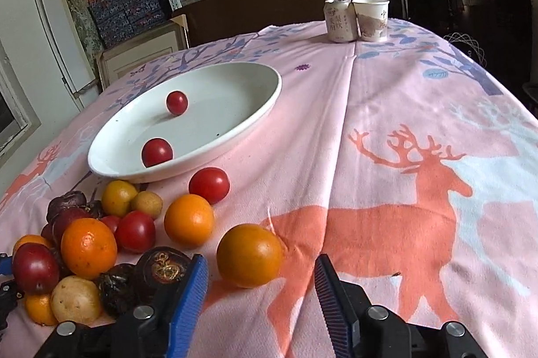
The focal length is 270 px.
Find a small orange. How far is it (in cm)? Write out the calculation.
Position in the image: (249, 254)
Opposite edges: (218, 244), (281, 268)
Size in the image = sqrt((281 - 218)^2 + (268 - 244)^2) = 67 px
Actual size ≈ 3.8 cm
Depth = focal length * actual size / size in the image = 270 * 3.8 / 67 = 15.3 cm
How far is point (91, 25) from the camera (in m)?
1.253
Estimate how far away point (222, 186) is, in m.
0.212
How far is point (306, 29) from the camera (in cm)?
59.1
